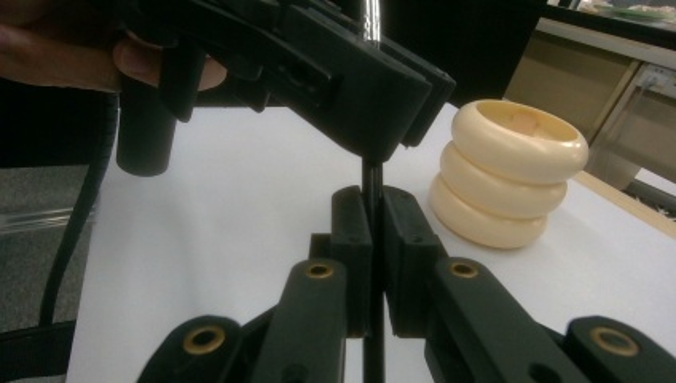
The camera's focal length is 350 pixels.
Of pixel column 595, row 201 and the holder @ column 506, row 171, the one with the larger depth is pixel column 595, row 201.
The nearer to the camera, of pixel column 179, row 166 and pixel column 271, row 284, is pixel column 271, row 284.
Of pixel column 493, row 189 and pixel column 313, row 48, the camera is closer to pixel column 313, row 48.
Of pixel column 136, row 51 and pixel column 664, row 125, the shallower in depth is pixel column 136, row 51.
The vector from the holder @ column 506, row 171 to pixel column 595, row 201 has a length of 21.0 cm.
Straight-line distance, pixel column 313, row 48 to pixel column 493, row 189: 20.6 cm.
